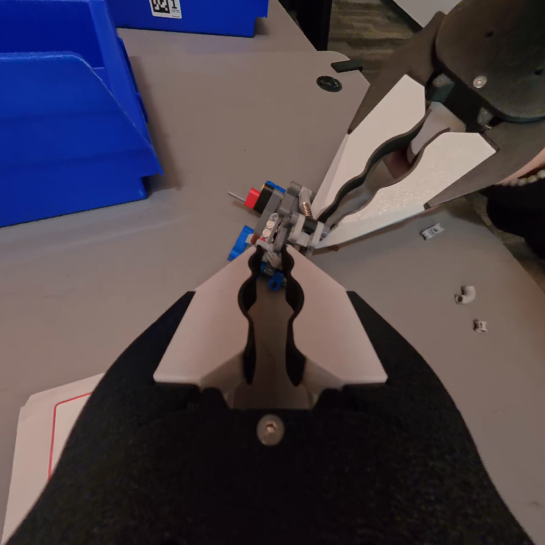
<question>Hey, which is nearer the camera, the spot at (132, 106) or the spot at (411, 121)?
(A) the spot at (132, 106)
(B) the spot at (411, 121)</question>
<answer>B</answer>
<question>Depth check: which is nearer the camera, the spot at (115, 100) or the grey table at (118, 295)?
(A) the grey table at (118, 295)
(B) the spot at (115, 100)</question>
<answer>B</answer>
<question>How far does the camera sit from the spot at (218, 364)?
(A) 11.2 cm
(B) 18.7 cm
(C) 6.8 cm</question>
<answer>C</answer>
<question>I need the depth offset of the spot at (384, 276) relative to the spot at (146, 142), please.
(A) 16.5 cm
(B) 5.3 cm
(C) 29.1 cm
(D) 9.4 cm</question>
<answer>B</answer>
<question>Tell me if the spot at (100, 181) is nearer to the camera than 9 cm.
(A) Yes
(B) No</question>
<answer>B</answer>
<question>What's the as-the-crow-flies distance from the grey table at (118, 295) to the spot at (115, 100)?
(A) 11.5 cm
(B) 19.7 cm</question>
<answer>A</answer>
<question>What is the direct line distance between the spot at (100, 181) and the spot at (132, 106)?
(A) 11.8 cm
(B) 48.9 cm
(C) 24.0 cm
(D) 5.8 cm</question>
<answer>D</answer>
